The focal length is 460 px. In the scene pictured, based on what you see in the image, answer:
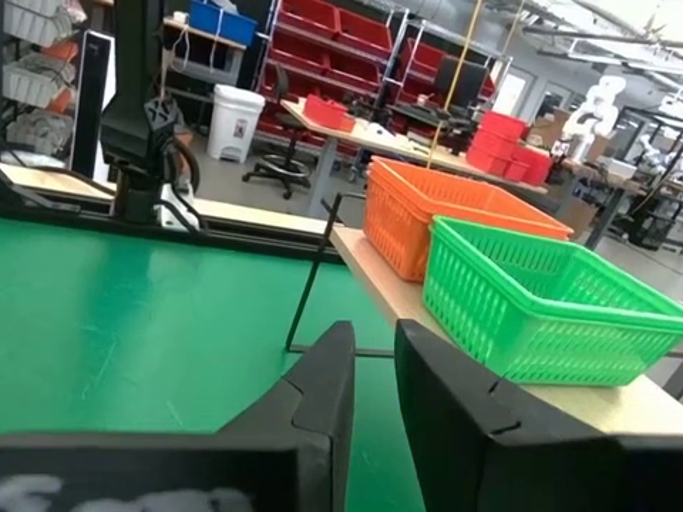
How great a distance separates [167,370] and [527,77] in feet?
16.815

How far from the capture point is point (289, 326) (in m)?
0.524

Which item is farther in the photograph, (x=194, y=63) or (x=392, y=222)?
(x=194, y=63)

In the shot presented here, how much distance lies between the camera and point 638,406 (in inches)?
11.88

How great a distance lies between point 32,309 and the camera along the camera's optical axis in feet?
1.336

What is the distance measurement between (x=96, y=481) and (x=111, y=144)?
58.7cm

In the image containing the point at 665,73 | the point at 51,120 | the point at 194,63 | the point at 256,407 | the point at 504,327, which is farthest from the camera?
the point at 665,73

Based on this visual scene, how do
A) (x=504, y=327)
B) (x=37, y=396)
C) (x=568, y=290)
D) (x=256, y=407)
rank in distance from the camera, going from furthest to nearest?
1. (x=568, y=290)
2. (x=37, y=396)
3. (x=504, y=327)
4. (x=256, y=407)

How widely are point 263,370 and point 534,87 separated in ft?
16.723

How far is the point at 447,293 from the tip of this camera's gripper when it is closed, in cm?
20.0

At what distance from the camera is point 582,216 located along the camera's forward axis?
3.480 m

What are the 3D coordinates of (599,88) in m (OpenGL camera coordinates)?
(1.621, 1.052, -2.927)

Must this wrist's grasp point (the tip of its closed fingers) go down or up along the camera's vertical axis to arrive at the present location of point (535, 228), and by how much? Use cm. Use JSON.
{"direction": "up", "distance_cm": 4.1}

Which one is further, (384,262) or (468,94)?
(468,94)

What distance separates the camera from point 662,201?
5034 millimetres

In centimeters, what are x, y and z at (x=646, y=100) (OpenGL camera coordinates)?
(314.0, 160.6, -480.6)

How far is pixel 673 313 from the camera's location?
301mm

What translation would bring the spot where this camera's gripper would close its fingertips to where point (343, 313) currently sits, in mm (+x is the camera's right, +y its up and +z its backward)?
(-5, -55, -478)

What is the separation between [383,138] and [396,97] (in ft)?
4.326

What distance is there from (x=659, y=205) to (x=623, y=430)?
5841 millimetres

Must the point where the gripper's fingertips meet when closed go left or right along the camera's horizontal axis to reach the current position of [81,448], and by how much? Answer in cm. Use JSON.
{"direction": "left", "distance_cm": 2.7}

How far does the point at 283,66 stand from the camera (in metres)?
3.391

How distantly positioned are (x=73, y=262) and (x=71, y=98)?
232.9 cm

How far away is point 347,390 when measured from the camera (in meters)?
0.074

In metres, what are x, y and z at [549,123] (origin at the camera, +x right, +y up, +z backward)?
(1.468, 0.939, -3.283)

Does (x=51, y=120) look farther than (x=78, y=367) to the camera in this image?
Yes

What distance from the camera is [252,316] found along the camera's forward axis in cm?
51.6
